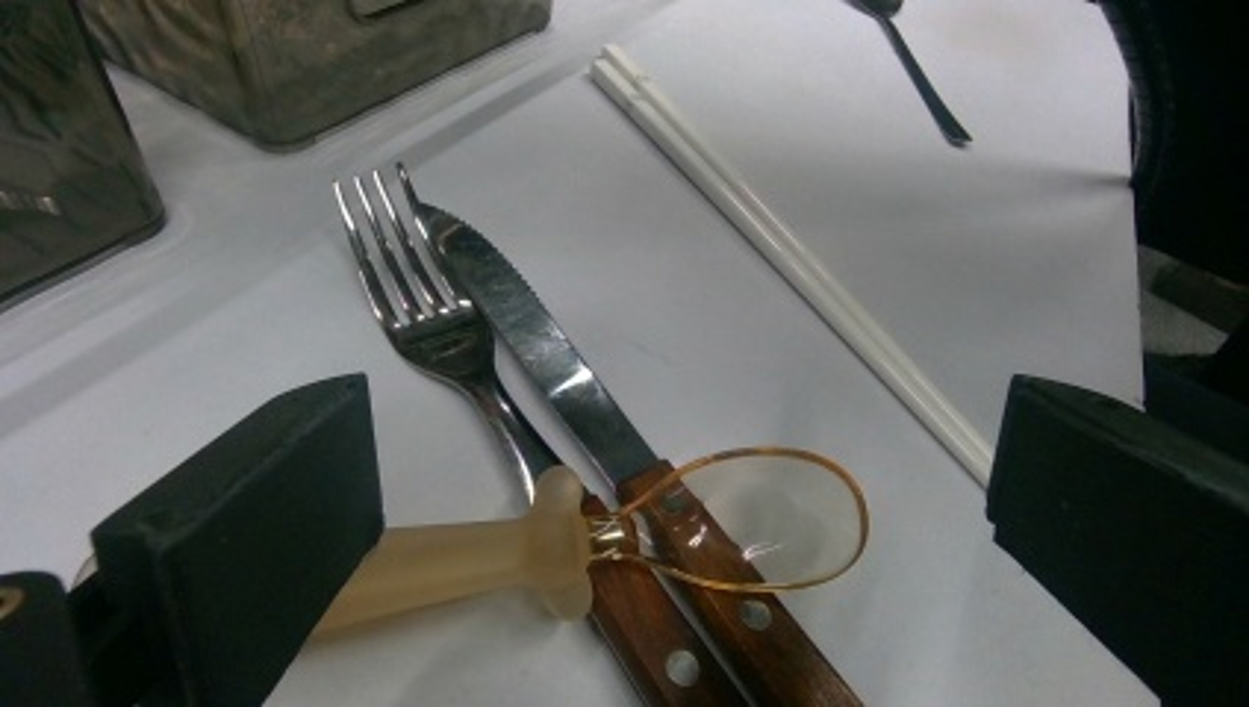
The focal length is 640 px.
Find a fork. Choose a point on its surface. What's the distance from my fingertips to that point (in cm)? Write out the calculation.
Where the fingertips would meet: at (679, 396), depth ≈ 11.4 cm
Fork: at (434, 328), depth ≈ 15.9 cm
Ahead = object depth - fingertip depth = 15.9 - 11.4 = 4.5 cm
Right of the fingertips ≈ -5.7 cm
Down from the fingertips ≈ -1.4 cm
Distance = √(ahead² + right² + down²) = √(4.5² + (-5.7)² + (-1.4)²) = 7.4 cm
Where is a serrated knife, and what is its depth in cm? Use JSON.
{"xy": [782, 670], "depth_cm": 11.1}
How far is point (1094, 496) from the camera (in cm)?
7.1
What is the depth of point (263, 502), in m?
0.060
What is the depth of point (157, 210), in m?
0.168
